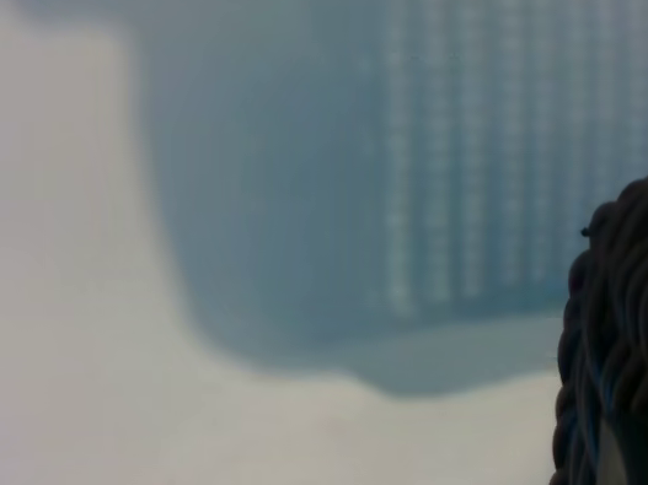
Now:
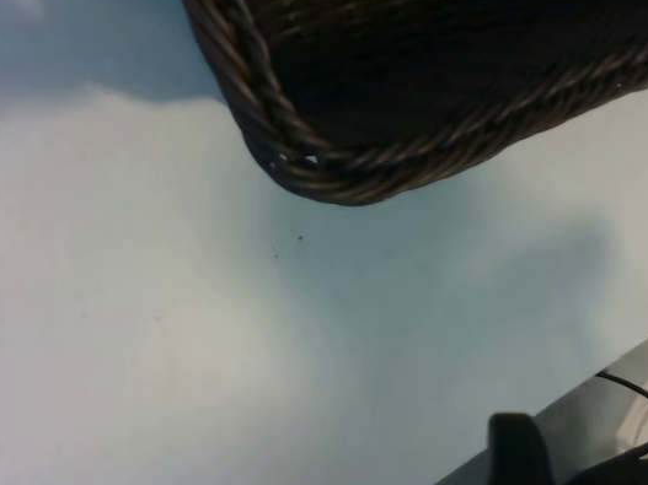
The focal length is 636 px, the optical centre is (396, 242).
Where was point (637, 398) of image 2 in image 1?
out of view
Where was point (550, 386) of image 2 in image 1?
out of view
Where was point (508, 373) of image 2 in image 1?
out of view
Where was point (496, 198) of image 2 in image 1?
out of view
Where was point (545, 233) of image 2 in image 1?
out of view
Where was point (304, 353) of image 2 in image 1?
out of view
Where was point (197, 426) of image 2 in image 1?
out of view
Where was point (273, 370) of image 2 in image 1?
out of view
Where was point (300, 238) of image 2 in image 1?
out of view
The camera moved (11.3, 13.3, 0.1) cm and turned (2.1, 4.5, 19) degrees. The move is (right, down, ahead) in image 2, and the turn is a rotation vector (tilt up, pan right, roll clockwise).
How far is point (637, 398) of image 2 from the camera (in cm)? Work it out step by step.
In image 1: out of view, so can't triangulate
Depth ≈ 29.1 cm
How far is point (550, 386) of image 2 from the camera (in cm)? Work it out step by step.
In image 1: out of view, so can't triangulate
Depth ≈ 24.4 cm
